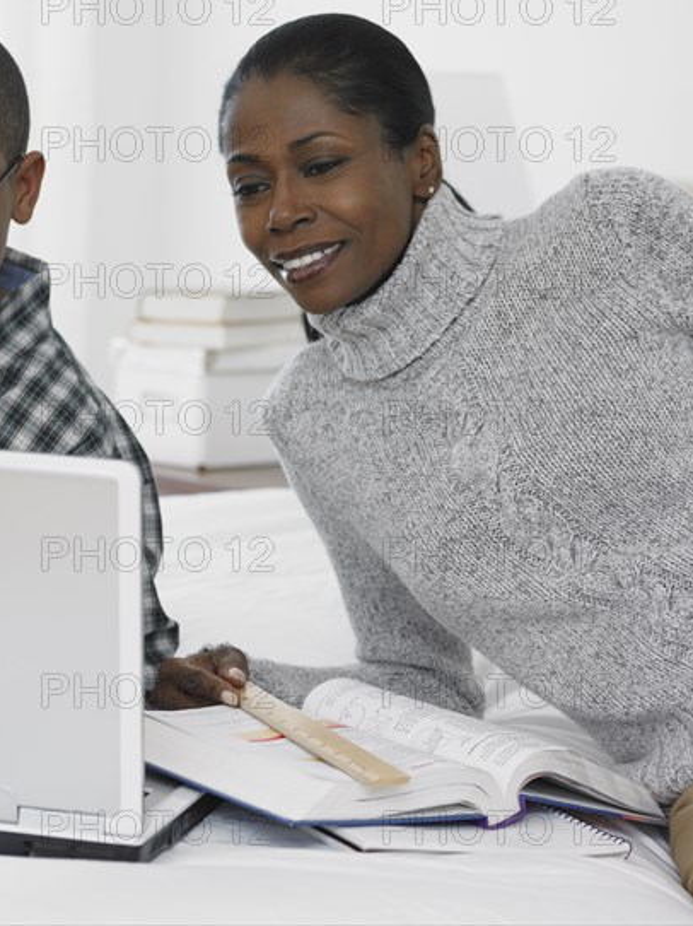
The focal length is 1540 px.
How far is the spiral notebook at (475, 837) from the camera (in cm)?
95.4
